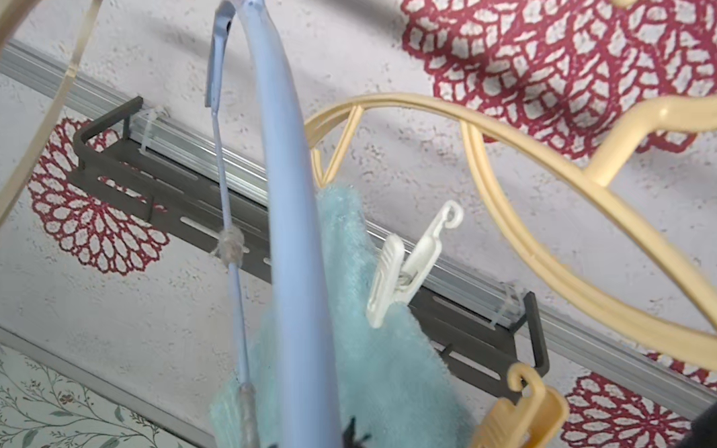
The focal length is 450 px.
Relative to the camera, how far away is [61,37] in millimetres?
479

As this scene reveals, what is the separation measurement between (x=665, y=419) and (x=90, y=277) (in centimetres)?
76.9

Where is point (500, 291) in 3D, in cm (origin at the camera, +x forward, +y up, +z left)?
(52.2, -7.0, -15.7)

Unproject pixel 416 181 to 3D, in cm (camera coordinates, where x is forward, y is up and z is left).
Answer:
(49.4, 4.4, -6.1)

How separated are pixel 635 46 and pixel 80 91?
1.812ft

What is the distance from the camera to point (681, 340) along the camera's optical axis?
0.14m

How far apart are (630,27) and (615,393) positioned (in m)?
0.39

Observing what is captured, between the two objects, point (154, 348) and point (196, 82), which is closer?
point (196, 82)

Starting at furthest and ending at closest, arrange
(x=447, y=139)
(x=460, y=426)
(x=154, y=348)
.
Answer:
(x=154, y=348) → (x=447, y=139) → (x=460, y=426)

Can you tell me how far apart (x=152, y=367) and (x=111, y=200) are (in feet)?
1.17

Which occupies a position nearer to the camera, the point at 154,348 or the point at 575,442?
the point at 575,442

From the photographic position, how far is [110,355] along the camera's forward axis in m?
0.68

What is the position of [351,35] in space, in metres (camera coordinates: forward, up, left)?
(0.440, 0.173, 0.008)

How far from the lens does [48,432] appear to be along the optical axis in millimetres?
583

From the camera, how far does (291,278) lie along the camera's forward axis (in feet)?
0.29

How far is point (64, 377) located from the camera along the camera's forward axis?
64.8 cm

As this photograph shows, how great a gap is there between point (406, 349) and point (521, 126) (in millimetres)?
304

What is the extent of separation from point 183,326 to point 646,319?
60.5 cm

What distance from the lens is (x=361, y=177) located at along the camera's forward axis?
50.2 cm

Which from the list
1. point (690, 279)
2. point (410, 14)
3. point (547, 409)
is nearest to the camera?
point (690, 279)

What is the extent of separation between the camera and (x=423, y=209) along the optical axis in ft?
1.66

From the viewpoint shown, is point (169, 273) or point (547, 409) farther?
point (169, 273)

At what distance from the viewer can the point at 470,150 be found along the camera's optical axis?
200 millimetres
